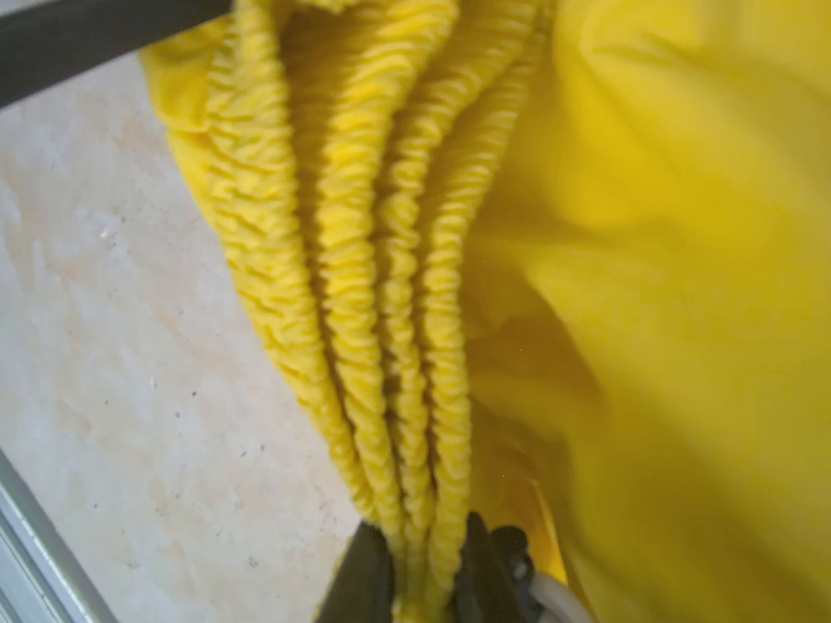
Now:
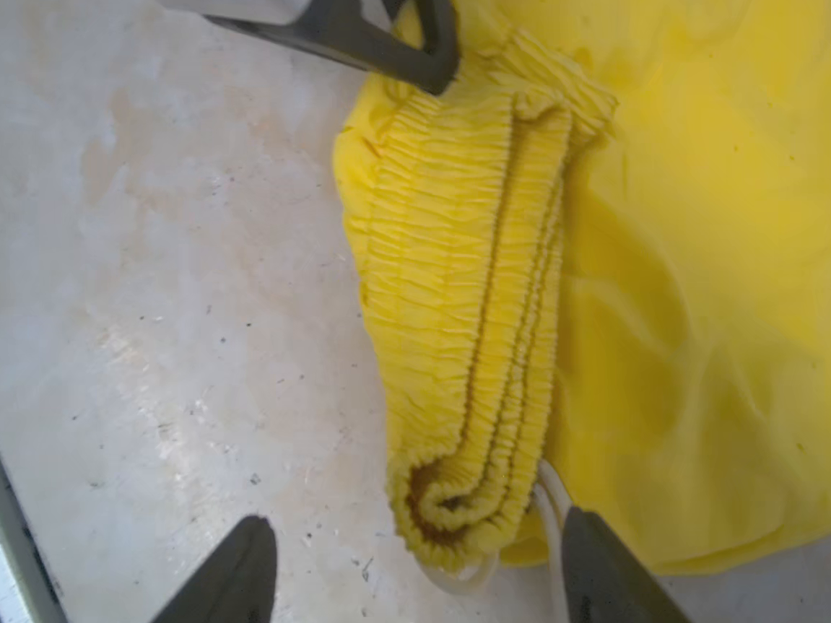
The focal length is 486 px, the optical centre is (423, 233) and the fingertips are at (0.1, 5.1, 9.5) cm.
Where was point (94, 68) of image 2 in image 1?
out of view
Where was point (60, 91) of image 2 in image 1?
out of view
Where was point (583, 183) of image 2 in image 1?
[572, 39]
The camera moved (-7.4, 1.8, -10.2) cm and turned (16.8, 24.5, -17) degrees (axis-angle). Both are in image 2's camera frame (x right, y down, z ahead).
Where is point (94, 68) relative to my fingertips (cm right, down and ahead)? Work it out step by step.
Same point in image 1: out of view, so can't triangulate
Estimated depth ≈ 20.9 cm
Right of the camera ≈ -14.2 cm
Down from the camera ≈ -6.7 cm
Offset = (right, down, depth) - fingertips = (-14.2, -6.7, 20.9) - (0.1, 5.1, 9.5) = (-14.3, -11.8, 11.4) cm
Between the fingers? no
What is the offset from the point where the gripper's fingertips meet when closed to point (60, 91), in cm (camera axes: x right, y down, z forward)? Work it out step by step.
Same point in image 1: out of view, so can't triangulate
Estimated depth ≈ 20.5 cm
Right of the camera ≈ -15.4 cm
Down from the camera ≈ -5.6 cm
Offset = (right, down, depth) - fingertips = (-15.4, -5.6, 20.5) - (0.1, 5.1, 9.5) = (-15.5, -10.7, 11.0) cm
Between the fingers? no
